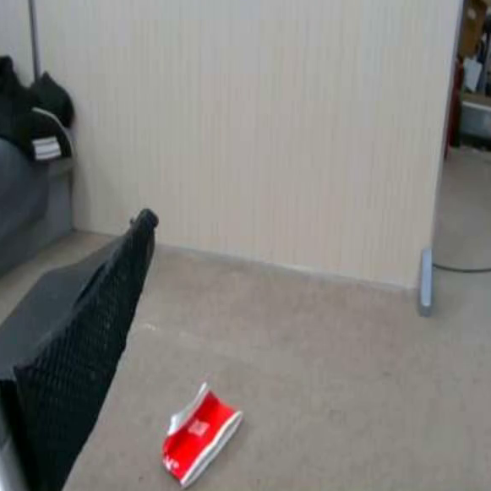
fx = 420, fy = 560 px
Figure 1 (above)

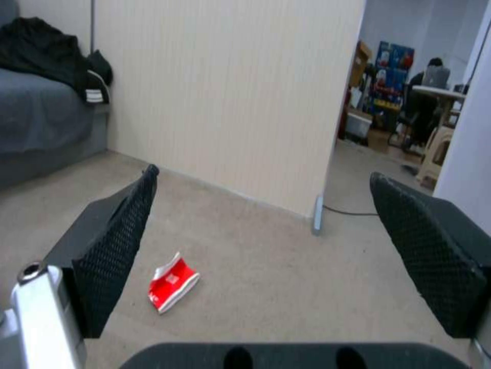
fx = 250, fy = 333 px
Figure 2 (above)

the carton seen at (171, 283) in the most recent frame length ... 141 millimetres.
